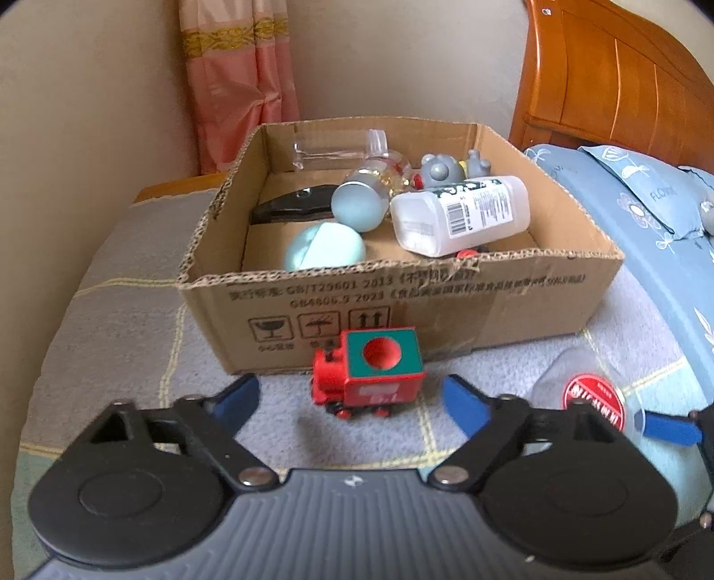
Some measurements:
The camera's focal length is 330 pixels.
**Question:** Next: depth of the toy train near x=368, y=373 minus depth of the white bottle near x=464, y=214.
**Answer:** Roughly -1.9 inches.

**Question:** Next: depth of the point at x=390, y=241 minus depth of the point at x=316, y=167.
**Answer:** Roughly -3.2 inches.

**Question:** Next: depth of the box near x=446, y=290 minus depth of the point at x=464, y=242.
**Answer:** Roughly -1.8 inches.

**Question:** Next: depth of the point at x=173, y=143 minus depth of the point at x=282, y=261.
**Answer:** Roughly 12.4 inches.

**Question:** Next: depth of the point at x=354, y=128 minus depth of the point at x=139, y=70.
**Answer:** Roughly -1.9 inches.

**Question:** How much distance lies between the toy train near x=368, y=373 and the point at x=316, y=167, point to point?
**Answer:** Roughly 9.9 inches.

